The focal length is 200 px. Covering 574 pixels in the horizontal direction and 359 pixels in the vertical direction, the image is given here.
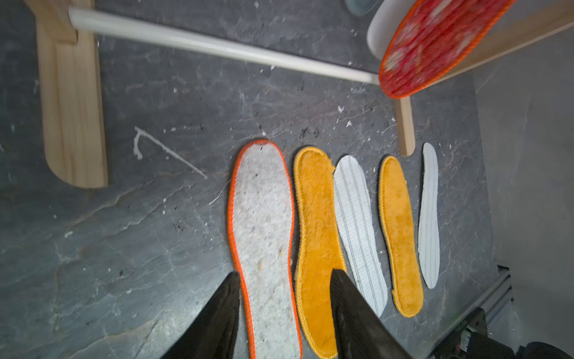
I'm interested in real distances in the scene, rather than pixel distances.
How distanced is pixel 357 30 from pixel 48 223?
1.359 feet

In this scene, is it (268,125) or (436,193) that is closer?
(268,125)

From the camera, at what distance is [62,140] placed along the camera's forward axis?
0.142 metres

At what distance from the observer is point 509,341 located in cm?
51.0

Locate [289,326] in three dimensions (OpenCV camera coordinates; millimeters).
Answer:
(3, 155, 215)

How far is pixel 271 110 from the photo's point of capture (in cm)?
23.5

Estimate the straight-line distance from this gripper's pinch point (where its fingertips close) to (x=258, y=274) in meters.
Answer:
0.121

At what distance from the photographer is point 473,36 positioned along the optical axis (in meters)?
0.186

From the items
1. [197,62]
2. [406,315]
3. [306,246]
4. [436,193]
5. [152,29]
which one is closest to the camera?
[152,29]

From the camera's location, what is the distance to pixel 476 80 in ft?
1.922

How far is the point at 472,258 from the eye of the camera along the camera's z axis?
45.3 centimetres

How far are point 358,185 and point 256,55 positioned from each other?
0.204 metres

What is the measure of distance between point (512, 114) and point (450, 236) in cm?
39.1

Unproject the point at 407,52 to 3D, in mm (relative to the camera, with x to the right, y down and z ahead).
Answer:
(142, -131, 235)

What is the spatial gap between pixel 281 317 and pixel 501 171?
27.78 inches

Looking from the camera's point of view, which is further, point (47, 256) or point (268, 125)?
point (268, 125)

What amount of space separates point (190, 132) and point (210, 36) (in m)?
0.098

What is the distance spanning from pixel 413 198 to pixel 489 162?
41.7cm

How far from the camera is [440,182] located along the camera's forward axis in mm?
413

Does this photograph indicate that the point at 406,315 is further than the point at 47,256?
Yes

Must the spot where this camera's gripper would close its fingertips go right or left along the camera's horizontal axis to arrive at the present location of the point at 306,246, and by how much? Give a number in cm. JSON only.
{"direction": "right", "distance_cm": 2.3}

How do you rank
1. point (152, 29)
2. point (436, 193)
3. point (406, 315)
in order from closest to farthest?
point (152, 29)
point (406, 315)
point (436, 193)

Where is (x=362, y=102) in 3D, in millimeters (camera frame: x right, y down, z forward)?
(119, -101, 314)

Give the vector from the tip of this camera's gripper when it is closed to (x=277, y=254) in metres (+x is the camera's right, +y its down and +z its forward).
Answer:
(-0.010, 0.033, 0.121)

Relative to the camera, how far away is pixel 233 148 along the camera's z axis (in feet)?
0.688

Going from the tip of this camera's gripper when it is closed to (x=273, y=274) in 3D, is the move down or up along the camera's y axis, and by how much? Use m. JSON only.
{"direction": "down", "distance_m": 0.051}

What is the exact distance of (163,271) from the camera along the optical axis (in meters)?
0.171
